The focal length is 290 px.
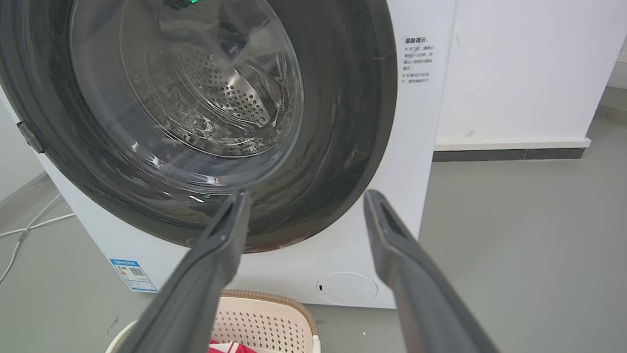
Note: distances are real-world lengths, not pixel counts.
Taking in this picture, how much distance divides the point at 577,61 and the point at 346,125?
957mm

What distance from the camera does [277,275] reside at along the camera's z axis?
566 millimetres

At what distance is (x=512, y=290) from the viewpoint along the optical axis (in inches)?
24.69

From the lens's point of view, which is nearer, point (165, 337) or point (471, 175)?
point (165, 337)

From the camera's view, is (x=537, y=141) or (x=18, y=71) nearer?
(x=18, y=71)

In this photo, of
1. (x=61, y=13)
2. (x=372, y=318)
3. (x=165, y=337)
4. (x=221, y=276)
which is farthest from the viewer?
(x=372, y=318)

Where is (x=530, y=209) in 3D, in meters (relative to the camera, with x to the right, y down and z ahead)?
(0.609, 0.092, 0.829)

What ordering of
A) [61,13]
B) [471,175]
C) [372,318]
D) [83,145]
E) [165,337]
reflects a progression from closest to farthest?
[165,337] < [61,13] < [83,145] < [372,318] < [471,175]

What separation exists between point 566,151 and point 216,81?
1.18 meters

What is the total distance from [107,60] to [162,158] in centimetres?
15.2

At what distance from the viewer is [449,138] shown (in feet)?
3.44

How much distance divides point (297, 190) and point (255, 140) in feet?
0.36

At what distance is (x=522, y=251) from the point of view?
71.1cm

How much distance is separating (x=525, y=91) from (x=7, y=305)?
5.352 feet

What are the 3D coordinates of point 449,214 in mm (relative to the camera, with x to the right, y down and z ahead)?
(387, 109, 845)

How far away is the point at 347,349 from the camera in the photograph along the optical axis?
55.4 centimetres

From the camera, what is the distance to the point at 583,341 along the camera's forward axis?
0.53m

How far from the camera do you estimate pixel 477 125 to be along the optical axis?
1013mm

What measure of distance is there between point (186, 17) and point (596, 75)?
114.5 centimetres

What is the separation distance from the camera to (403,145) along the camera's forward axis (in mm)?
375

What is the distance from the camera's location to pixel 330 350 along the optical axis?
0.56 metres

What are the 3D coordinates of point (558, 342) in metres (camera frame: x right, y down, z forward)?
(0.451, 0.307, 0.528)
